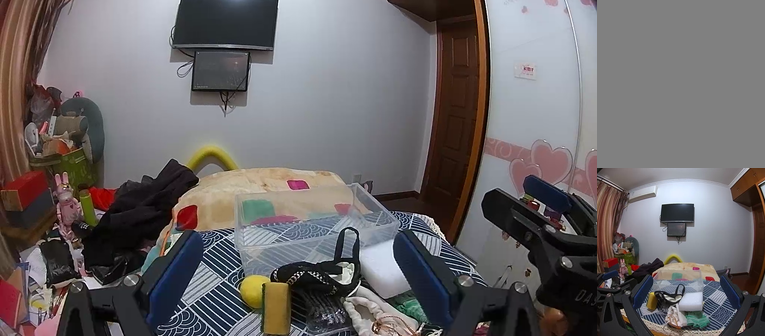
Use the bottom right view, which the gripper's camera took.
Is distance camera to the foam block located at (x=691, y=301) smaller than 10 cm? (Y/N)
N.

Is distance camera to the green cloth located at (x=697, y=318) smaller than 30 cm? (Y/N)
Y.

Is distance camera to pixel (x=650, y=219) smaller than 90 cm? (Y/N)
N.

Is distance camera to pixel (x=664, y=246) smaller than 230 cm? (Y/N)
Y.

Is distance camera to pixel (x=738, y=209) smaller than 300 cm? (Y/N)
Y.

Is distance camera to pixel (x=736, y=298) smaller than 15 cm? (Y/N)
Y.

